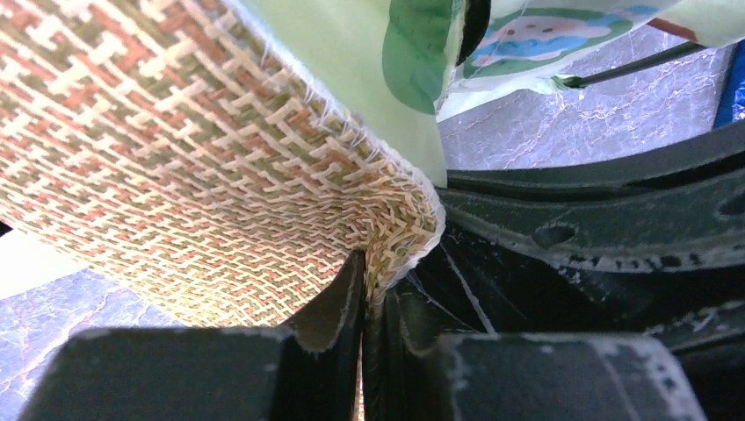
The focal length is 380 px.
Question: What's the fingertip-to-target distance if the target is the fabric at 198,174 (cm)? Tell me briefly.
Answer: The distance separating the fabric at 198,174 from the fingertips is 7.2 cm.

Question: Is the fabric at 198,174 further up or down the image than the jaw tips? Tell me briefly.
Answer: In the image, the fabric at 198,174 appears further up.

